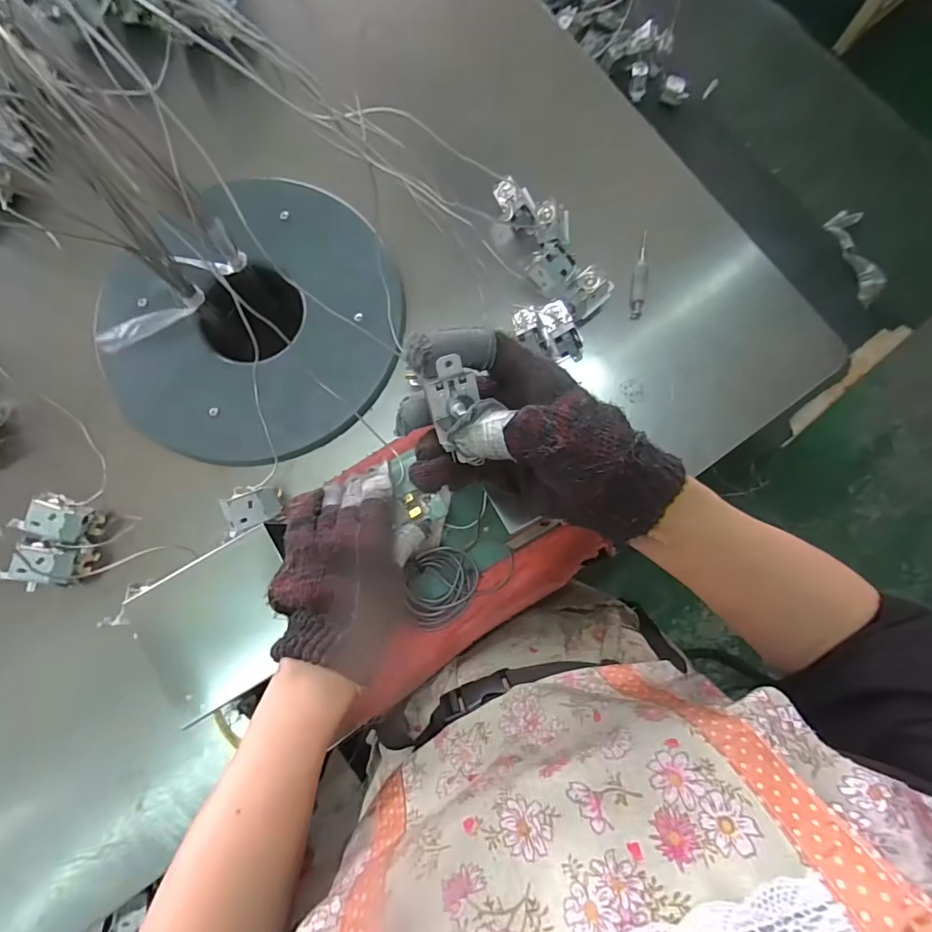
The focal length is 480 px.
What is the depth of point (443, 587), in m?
0.457
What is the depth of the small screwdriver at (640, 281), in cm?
53.0
